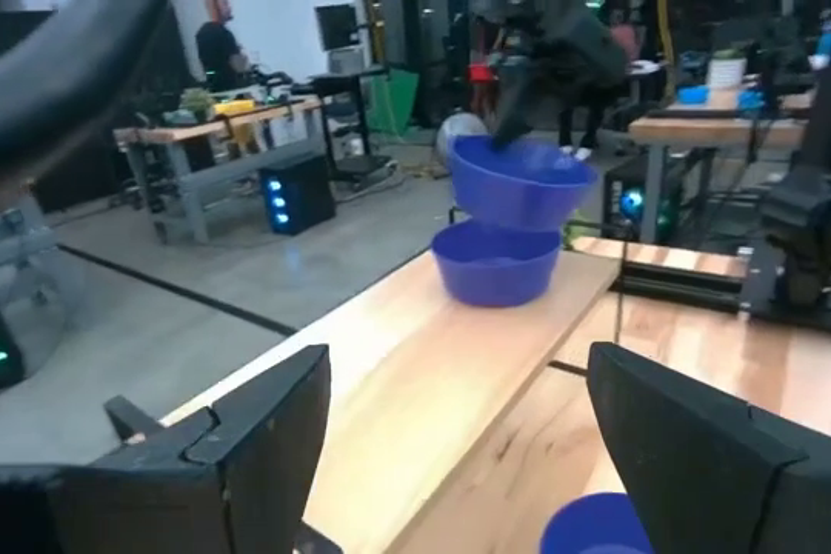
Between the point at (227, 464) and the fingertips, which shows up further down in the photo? In the photo, the point at (227, 464) appears further down.
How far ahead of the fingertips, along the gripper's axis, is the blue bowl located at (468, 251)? I'd say 15.0 inches.
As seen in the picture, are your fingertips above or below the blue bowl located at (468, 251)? The fingertips appear below the blue bowl located at (468, 251) in the picture.
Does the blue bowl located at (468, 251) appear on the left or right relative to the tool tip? Pretty sure it's right.
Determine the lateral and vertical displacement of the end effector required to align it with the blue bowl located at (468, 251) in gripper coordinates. It's 1.5 inches to the right and 3.4 inches down.
